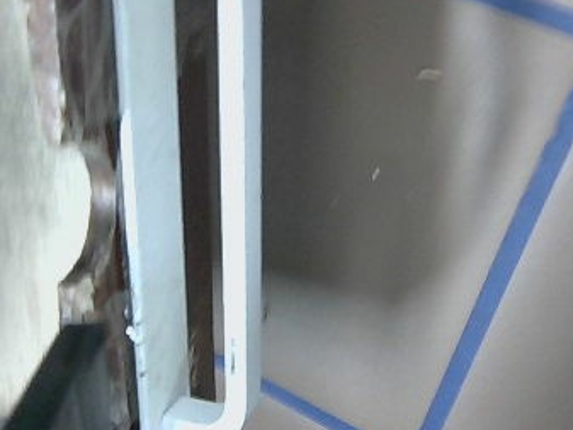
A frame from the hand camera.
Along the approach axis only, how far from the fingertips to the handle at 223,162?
Something like 65 mm.
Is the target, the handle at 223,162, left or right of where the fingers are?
Going by the photo, left.
